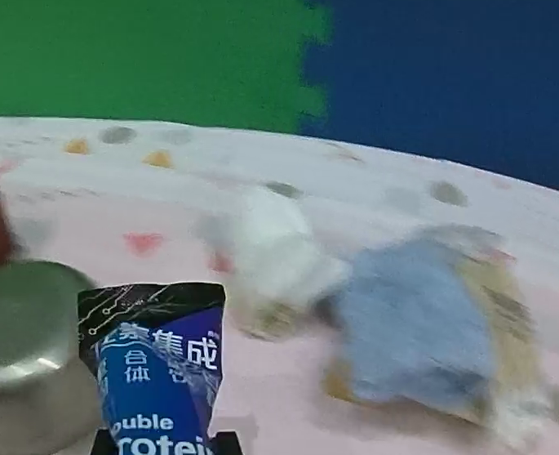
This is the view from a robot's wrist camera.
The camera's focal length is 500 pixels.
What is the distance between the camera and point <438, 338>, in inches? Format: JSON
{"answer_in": 7.7}
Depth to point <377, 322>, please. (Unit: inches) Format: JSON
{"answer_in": 8.4}
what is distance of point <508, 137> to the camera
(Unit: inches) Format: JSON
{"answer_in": 16.7}
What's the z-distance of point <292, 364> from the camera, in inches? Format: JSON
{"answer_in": 9.9}
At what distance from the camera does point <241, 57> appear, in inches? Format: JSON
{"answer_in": 17.3}
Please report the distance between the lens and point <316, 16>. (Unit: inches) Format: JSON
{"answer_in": 16.2}
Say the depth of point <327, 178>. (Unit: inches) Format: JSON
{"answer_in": 15.8}
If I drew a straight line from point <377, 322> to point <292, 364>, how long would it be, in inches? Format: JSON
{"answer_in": 2.3}
